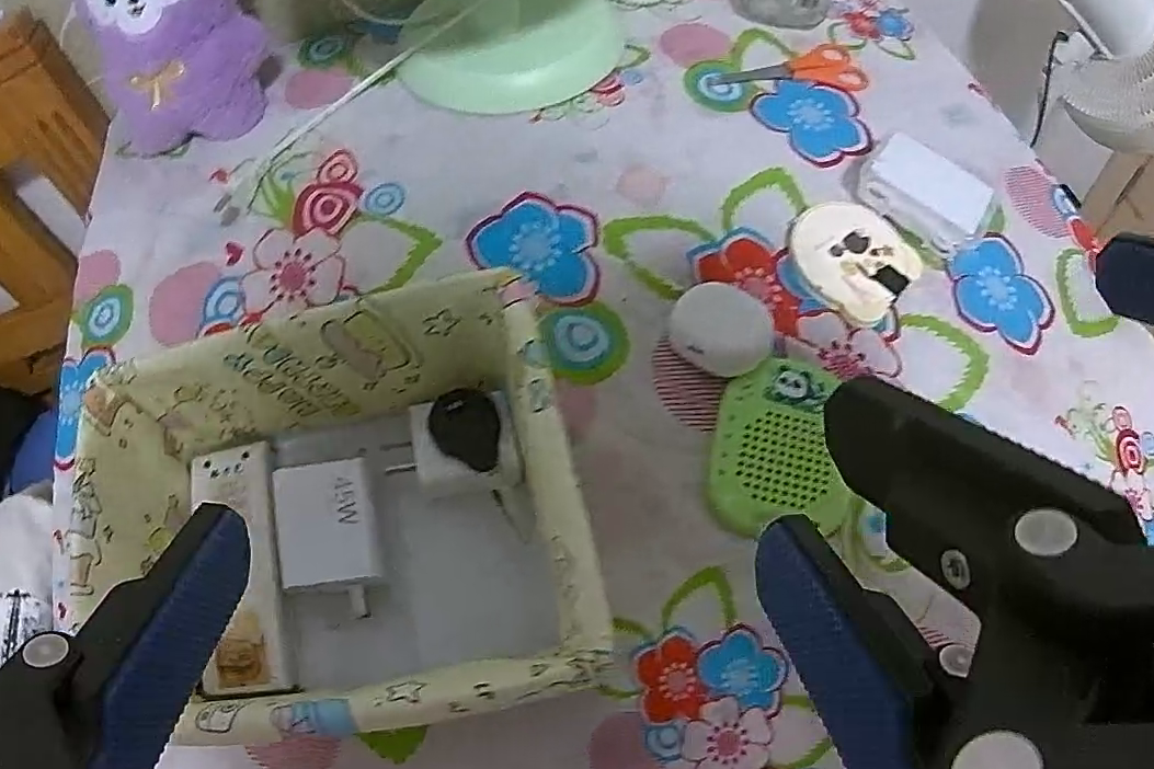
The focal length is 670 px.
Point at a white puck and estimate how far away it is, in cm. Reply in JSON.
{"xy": [720, 328], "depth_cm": 31.7}
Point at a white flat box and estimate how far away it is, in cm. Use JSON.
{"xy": [924, 191], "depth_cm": 32.9}
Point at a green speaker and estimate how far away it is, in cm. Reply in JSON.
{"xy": [776, 459], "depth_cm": 29.2}
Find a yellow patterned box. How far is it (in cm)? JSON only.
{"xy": [559, 470], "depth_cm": 21.9}
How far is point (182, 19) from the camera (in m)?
0.392
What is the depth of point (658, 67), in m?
0.450
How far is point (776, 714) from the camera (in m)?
0.240
